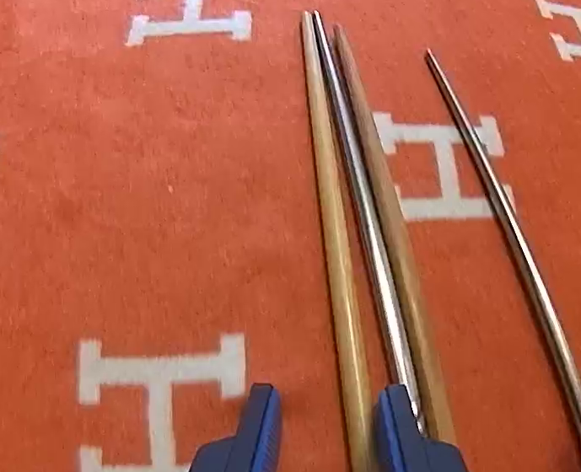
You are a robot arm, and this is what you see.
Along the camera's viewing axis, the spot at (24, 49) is 17.4 centimetres out.
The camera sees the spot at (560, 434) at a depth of 12.9 centimetres.
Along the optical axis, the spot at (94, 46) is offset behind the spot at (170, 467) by 5.4 centimetres.
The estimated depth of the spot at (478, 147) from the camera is 16.4 centimetres.
